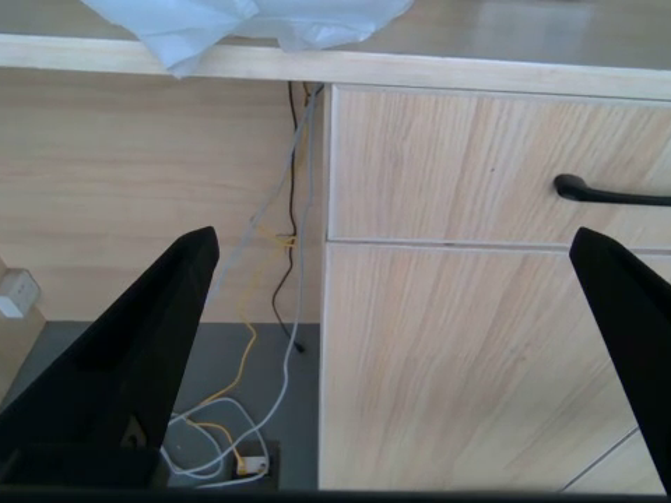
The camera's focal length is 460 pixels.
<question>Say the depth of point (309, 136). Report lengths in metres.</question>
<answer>0.893</answer>
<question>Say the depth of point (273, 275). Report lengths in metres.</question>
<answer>1.180</answer>
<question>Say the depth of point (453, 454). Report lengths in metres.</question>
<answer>0.702</answer>
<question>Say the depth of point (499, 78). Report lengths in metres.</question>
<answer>0.276</answer>
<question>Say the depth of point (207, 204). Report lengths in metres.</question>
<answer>1.025</answer>
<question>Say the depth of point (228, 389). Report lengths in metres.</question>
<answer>1.198</answer>
